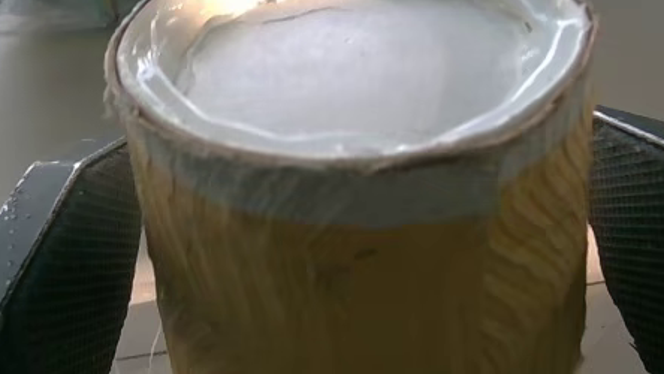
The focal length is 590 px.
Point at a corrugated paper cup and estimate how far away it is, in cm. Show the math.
Location: (355, 111)
Endpoints: (139, 195), (586, 195)
Size in pixels = 586 - 139 = 447 px
Physical size ~ 5.3 cm
Depth = focal length * physical size / size in pixels = 590 * 5.3 / 447 = 7.0 cm
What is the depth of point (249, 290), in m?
0.06
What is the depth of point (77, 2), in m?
0.26
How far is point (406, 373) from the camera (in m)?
0.06
